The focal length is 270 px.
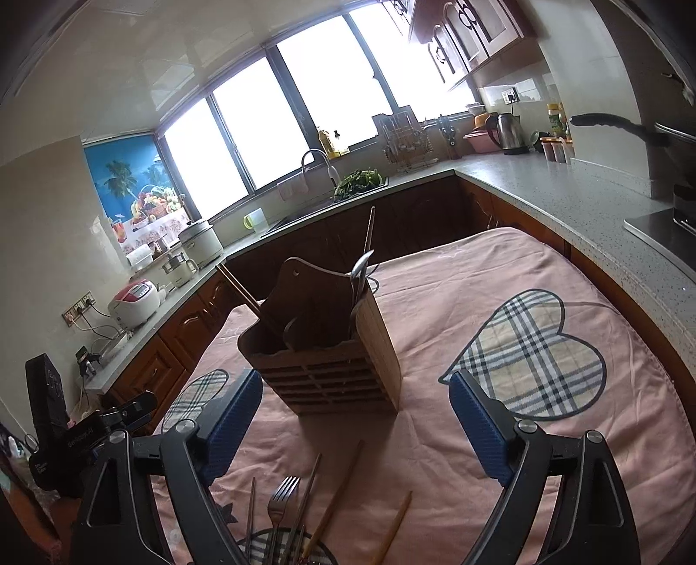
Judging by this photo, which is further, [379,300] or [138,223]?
[138,223]

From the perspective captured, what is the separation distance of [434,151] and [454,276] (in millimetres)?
1356

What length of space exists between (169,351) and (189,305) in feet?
0.94

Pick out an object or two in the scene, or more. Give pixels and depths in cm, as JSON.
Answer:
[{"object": "fork", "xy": [279, 500], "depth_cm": 22.4}]

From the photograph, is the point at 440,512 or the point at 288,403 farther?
the point at 288,403

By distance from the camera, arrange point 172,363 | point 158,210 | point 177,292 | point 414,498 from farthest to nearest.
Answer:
point 158,210 > point 177,292 > point 172,363 > point 414,498

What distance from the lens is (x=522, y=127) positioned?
3.440 ft

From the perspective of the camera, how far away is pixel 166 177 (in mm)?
1896

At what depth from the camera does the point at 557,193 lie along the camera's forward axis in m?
0.47

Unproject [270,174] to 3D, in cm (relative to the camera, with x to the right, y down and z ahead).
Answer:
(-69.9, -104.3, 201.3)

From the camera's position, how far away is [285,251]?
150.7cm

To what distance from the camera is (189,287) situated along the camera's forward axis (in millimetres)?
1298

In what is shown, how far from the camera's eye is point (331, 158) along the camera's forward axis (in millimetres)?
1678

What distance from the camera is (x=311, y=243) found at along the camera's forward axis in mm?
1464

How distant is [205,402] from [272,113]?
2.17m

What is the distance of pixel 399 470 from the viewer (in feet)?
0.72

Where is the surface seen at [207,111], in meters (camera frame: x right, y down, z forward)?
(-1.309, -1.672, 1.699)

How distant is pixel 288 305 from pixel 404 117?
1.61 meters
